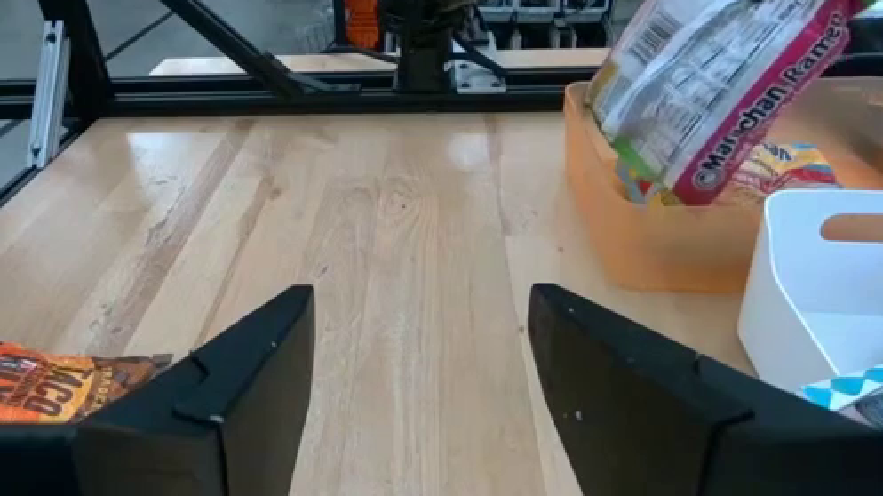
the orange bin at pixel (668, 248) along-axis distance ahead of gripper	20.9 cm
the white bin at pixel (834, 292) depth along approach from the jaw tips	18.5 cm
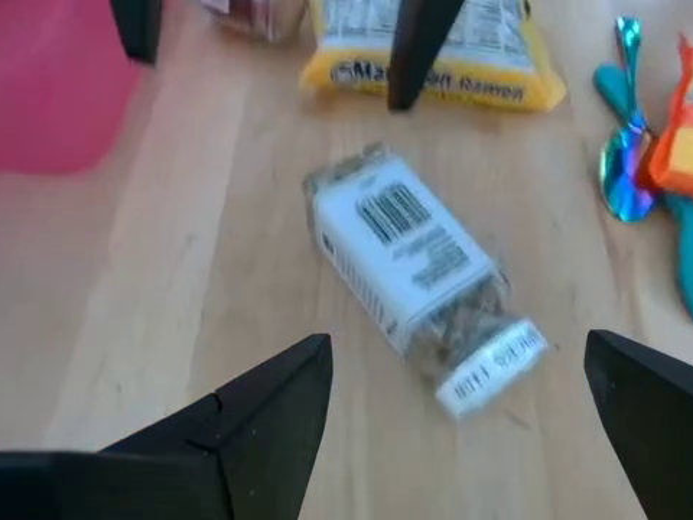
the pink bin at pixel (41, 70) along-axis distance ahead of gripper	8.6 cm
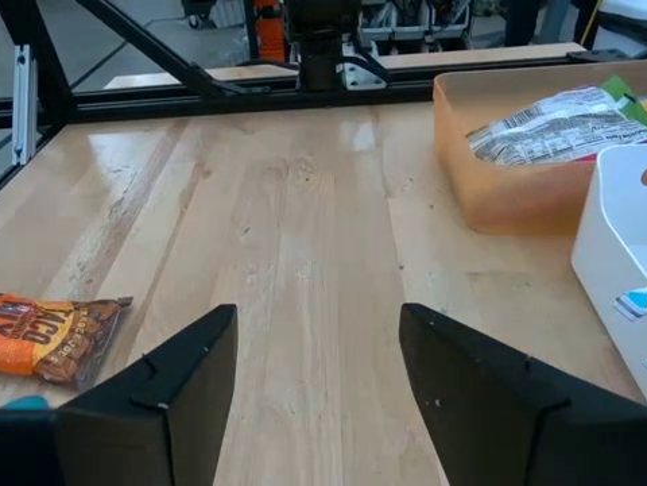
the white bin at pixel (640, 238) along-axis distance ahead of gripper	19.6 cm
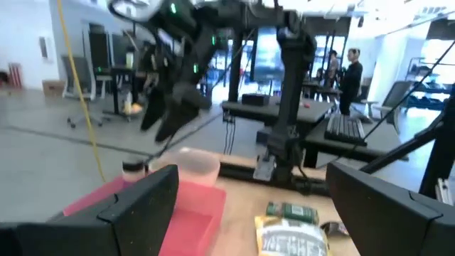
the pink tray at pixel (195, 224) along-axis distance ahead of gripper	29.3 cm
